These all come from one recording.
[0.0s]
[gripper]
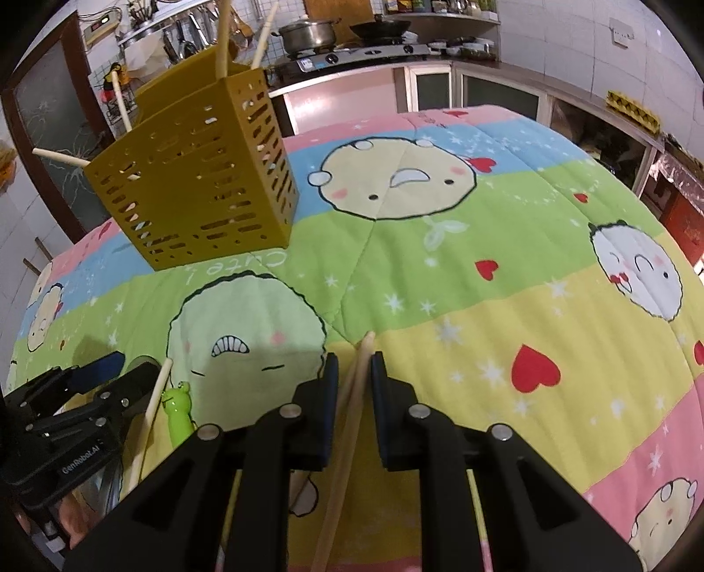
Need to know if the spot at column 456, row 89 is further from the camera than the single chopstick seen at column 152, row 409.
Yes.

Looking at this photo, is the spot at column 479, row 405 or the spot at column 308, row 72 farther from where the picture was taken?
Of the spot at column 479, row 405 and the spot at column 308, row 72, the one farther from the camera is the spot at column 308, row 72.

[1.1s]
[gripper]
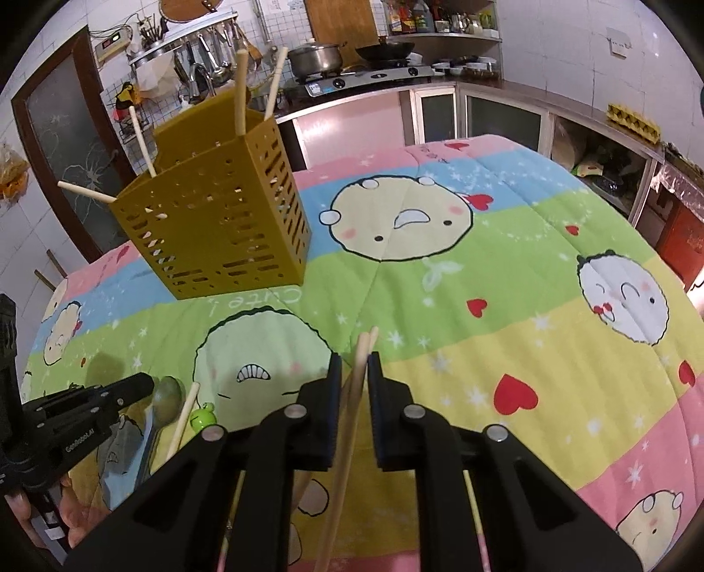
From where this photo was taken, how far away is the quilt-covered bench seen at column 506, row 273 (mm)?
From where the picture was taken, the quilt-covered bench seen at column 506, row 273 is about 177 mm away.

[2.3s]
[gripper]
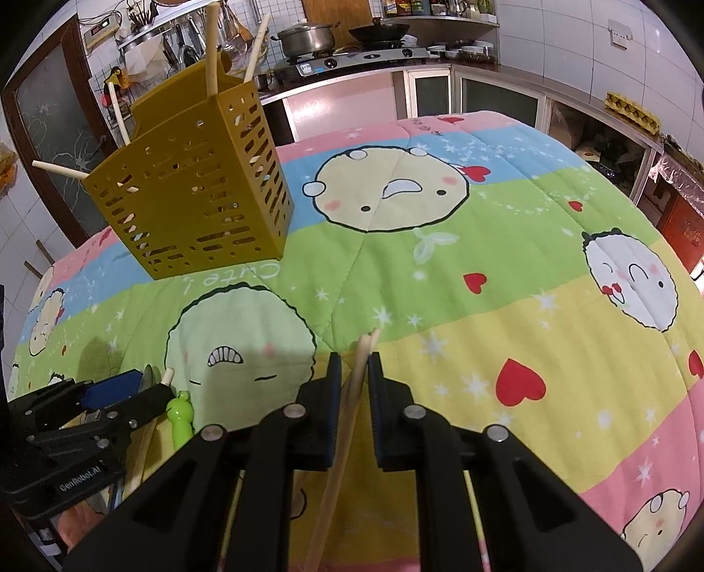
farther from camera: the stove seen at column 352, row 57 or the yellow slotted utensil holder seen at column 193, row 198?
Comparing the yellow slotted utensil holder seen at column 193, row 198 and the stove seen at column 352, row 57, the more distant object is the stove.

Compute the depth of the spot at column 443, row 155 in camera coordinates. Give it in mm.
In this image, the depth of the spot at column 443, row 155 is roughly 244 mm.

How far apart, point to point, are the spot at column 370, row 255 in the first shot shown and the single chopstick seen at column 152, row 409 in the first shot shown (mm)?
The distance separating the spot at column 370, row 255 in the first shot shown and the single chopstick seen at column 152, row 409 in the first shot shown is roughly 175 mm.

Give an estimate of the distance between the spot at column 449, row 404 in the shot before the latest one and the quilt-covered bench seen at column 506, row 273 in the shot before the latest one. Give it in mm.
The direct distance between the spot at column 449, row 404 in the shot before the latest one and the quilt-covered bench seen at column 506, row 273 in the shot before the latest one works out to 106 mm.

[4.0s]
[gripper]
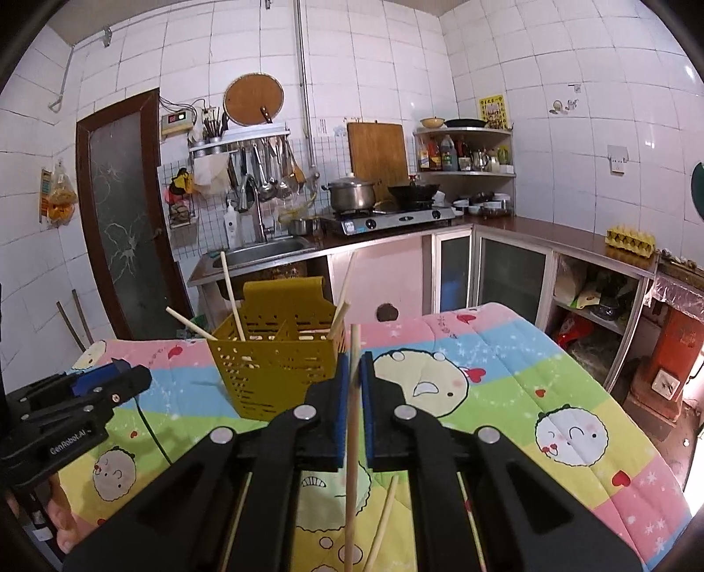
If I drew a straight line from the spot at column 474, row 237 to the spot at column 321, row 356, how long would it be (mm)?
The real-world distance between the spot at column 474, row 237 and the spot at column 321, row 356 is approximately 1469 mm.

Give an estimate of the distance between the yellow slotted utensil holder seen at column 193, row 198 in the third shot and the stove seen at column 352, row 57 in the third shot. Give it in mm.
The direct distance between the yellow slotted utensil holder seen at column 193, row 198 in the third shot and the stove seen at column 352, row 57 in the third shot works out to 1163 mm.

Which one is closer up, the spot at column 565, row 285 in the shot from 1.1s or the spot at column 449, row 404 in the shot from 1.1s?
Between the spot at column 565, row 285 in the shot from 1.1s and the spot at column 449, row 404 in the shot from 1.1s, the one more in the foreground is the spot at column 449, row 404 in the shot from 1.1s.

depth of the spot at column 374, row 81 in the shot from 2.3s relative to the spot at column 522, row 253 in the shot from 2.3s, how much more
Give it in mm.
Taking the spot at column 522, row 253 in the shot from 2.3s as the reference, the spot at column 374, row 81 in the shot from 2.3s is farther away by 805 mm.

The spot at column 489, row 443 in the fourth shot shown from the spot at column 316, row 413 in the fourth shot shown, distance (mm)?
The actual distance between the spot at column 489, row 443 in the fourth shot shown and the spot at column 316, row 413 in the fourth shot shown is close to 51 mm.

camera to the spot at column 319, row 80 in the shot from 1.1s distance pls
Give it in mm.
The camera's distance to the spot at column 319, row 80 in the shot from 1.1s comes out to 915 mm.

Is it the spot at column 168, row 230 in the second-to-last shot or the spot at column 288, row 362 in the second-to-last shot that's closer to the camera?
Between the spot at column 168, row 230 in the second-to-last shot and the spot at column 288, row 362 in the second-to-last shot, the lens is nearest to the spot at column 288, row 362 in the second-to-last shot.

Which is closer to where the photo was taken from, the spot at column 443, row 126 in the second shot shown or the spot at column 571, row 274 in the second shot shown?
Looking at the spot at column 443, row 126 in the second shot shown and the spot at column 571, row 274 in the second shot shown, the camera sits closer to the spot at column 571, row 274 in the second shot shown.

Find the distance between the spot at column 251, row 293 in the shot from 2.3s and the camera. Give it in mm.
The spot at column 251, row 293 in the shot from 2.3s has a depth from the camera of 181 mm.

